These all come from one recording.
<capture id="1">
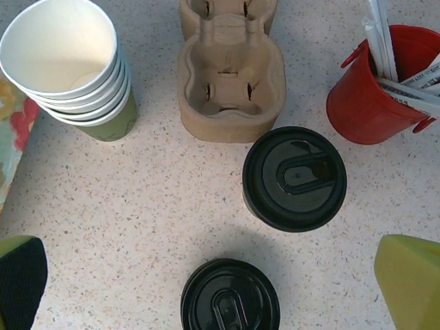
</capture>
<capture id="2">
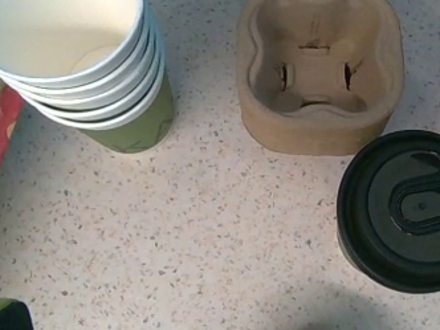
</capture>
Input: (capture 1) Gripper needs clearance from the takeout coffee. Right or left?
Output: left
